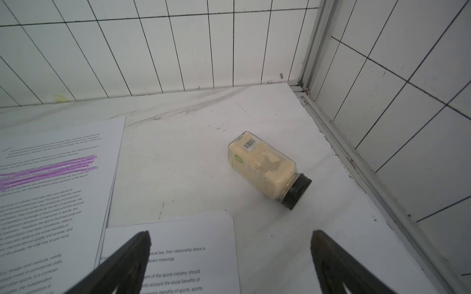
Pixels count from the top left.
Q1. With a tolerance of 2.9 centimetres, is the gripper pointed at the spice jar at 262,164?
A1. No.

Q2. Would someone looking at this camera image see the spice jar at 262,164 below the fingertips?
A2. No.

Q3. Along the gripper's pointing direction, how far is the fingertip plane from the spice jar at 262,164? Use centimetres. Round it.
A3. 11 centimetres.

